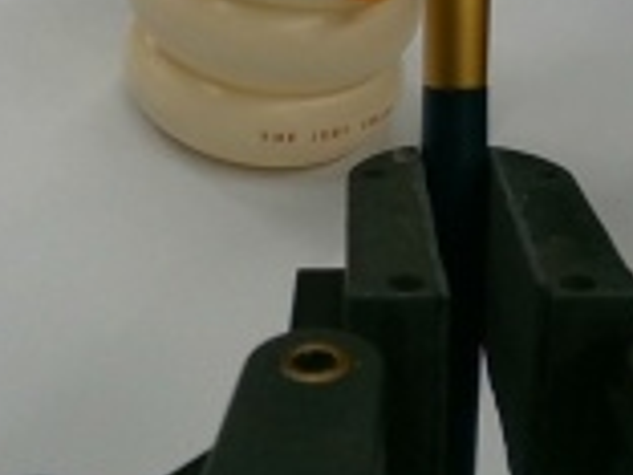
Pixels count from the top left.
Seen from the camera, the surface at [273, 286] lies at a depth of 0.277m.
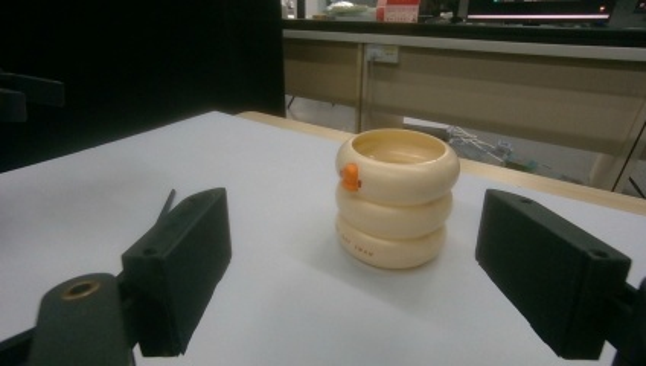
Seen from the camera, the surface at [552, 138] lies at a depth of 1.451m.
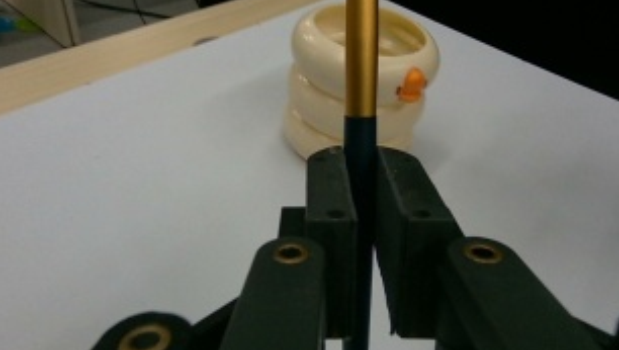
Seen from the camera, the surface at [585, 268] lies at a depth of 0.299m.
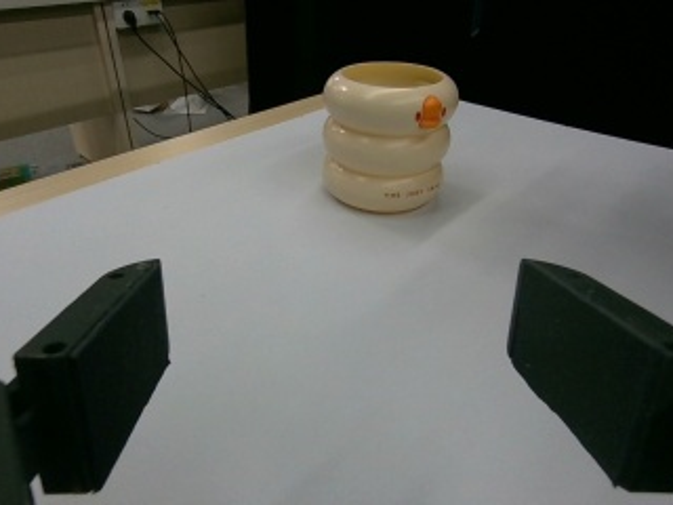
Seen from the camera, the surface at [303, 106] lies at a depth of 0.673m.
